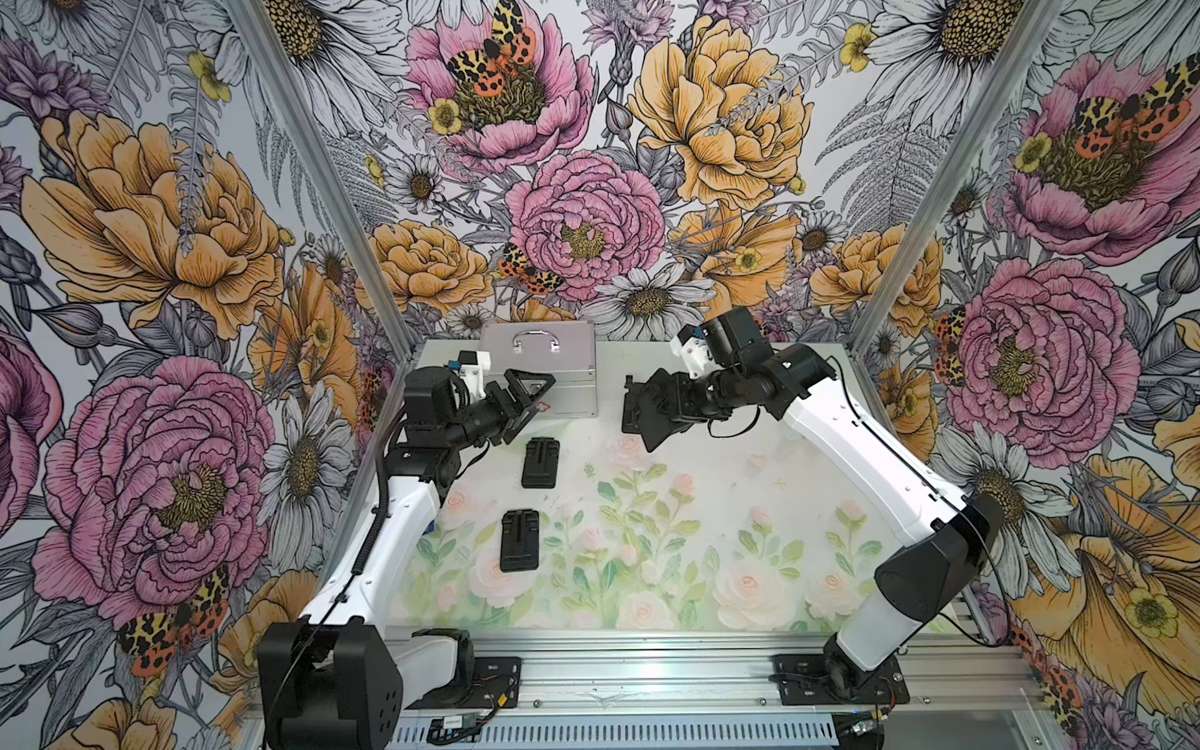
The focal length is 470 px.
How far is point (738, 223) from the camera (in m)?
1.013
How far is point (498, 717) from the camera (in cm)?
73.2
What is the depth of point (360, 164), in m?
0.913
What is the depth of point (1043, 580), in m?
0.747
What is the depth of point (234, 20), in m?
0.710
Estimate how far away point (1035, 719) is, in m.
0.729
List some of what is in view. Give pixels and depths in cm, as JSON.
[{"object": "aluminium front rail", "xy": [556, 668], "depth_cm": 113.0}, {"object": "small green circuit board", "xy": [462, 727], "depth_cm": 71.7}]
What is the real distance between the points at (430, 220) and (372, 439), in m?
0.518
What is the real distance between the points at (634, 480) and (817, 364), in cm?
53.4
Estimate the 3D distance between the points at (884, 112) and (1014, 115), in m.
0.196
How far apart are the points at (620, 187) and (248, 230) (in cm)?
64.0
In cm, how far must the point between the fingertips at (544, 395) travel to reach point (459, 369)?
13.8
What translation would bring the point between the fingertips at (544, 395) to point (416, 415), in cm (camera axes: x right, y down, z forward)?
-13.6, 2.3, -17.5
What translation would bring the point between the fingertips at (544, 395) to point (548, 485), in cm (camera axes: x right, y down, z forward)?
-2.2, 18.9, 20.8
